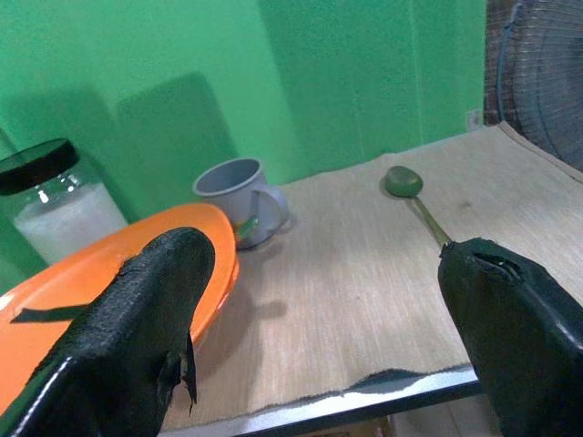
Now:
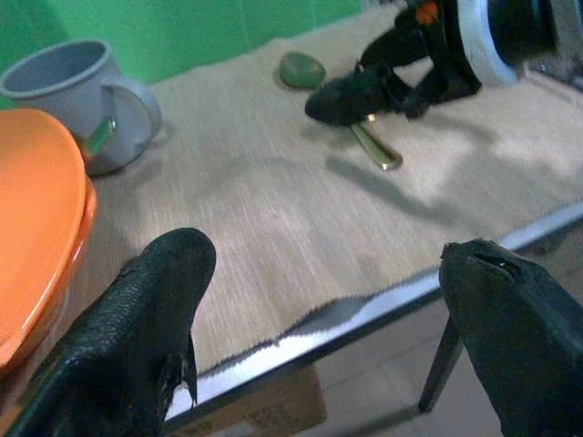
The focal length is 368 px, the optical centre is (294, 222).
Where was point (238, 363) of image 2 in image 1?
[311, 403]
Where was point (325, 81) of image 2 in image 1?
[422, 192]
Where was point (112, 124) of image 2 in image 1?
[255, 220]
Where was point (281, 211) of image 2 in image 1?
[365, 295]
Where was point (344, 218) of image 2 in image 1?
[414, 308]
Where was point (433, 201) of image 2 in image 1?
hidden
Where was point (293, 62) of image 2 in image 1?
[397, 175]
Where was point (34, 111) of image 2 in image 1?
[210, 206]
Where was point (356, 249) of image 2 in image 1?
[418, 334]
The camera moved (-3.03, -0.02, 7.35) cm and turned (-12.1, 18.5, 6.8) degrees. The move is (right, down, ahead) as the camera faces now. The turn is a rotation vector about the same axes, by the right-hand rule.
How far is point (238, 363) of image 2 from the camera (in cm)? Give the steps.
Same point in image 1: (311, 403)
Lens distortion: small
With the camera's turn undone = (311, 403) rotated by (12.1, -18.5, -6.8) degrees = (209, 321)
Disparity in y = 321 - 363 = -42 px
Pixels from centre = 321 - 222 = 99 px
Depth = (focal length * move down - pixels from centre * move ahead) / disparity = (368 * (-0.02) - 99 * 7.35) / (-42) = (-7.36 - 727.65) / (-42) = -735.01 / (-42) = 17.5 cm
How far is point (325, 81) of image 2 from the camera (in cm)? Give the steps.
Same point in image 1: (422, 192)
Lens distortion: small
With the camera's turn undone = (422, 192) rotated by (12.1, -18.5, -6.8) degrees = (292, 107)
Disparity in x = 292 - 325 = -33 px
Pixels from centre = 292 - 294 = -2 px
Depth = (focal length * move right - pixels from centre * move ahead) / disparity = (368 * (-3.03) - (-2) * 7.35) / (-33) = (-1115.04 - (-14.7)) / (-33) = -1100.34 / (-33) = 33.3 cm
